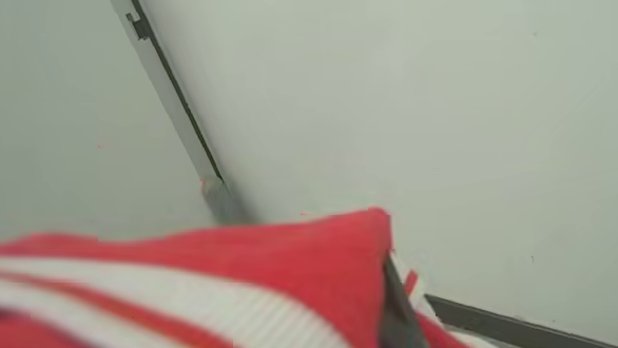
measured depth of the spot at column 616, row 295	51 centimeters.
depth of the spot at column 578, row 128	44 centimeters.
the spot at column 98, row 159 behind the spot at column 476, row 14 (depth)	27 centimeters.
